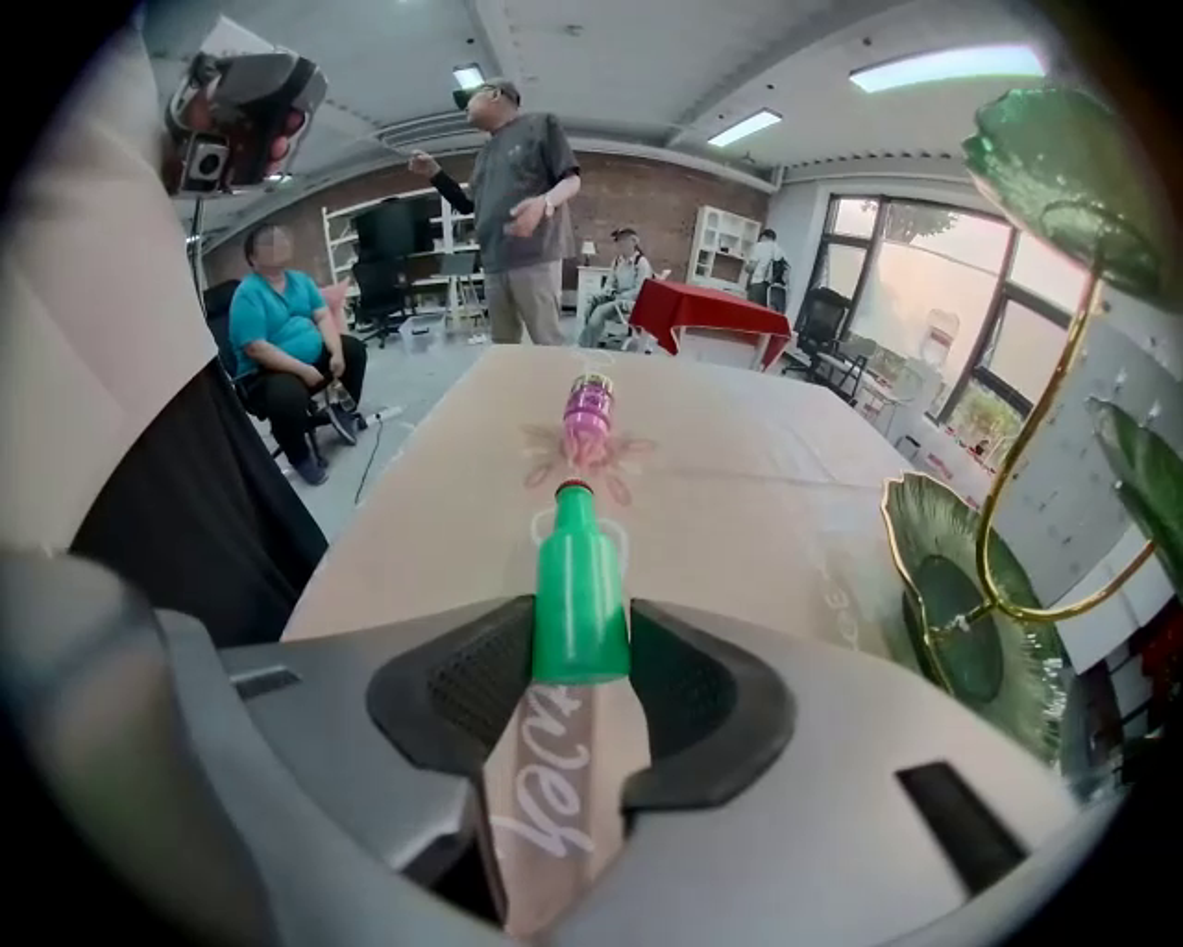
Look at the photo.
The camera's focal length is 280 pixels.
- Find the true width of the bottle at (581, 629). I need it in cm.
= 3.1
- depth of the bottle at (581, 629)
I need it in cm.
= 8.8
